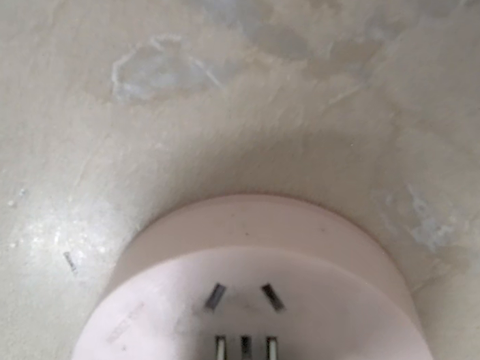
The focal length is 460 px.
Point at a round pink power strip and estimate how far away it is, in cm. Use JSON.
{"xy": [258, 273], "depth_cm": 11.3}
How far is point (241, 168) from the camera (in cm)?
12.5
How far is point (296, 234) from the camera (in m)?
0.115
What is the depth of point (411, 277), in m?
0.135
